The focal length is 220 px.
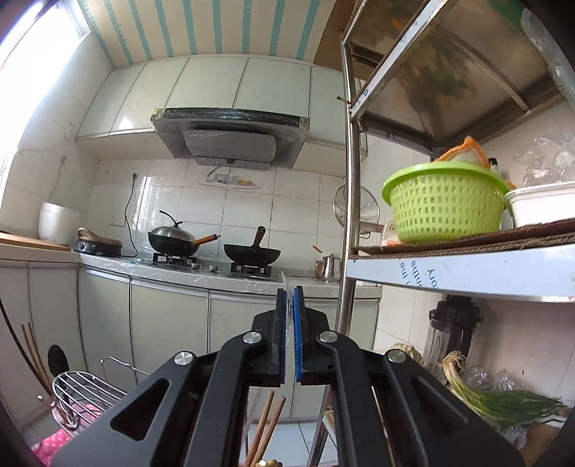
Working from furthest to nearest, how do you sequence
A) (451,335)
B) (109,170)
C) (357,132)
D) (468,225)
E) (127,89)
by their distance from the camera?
1. (109,170)
2. (127,89)
3. (357,132)
4. (451,335)
5. (468,225)

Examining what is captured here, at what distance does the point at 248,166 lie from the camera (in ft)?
4.885

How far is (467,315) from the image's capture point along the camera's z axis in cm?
33.6

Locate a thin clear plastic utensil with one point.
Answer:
(286,287)

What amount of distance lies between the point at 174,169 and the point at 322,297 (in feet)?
4.381

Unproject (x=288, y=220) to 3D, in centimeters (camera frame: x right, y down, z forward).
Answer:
(-0.5, -11.3, 150.7)

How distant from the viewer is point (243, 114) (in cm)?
99.2

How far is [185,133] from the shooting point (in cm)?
111.6

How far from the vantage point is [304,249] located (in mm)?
1499

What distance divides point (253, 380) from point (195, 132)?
4.455 ft

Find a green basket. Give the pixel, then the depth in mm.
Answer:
(446,201), 198 mm

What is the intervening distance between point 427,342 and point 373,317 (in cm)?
51.5

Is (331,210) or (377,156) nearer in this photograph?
(377,156)

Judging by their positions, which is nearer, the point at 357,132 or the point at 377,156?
the point at 357,132

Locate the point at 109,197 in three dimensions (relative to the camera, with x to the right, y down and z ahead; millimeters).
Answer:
(-1411, -317, 1300)

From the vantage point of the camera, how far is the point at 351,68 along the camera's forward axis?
0.545 m

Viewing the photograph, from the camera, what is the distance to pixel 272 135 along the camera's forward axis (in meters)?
1.155

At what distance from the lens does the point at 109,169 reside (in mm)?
1315

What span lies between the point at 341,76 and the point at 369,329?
163.3 centimetres
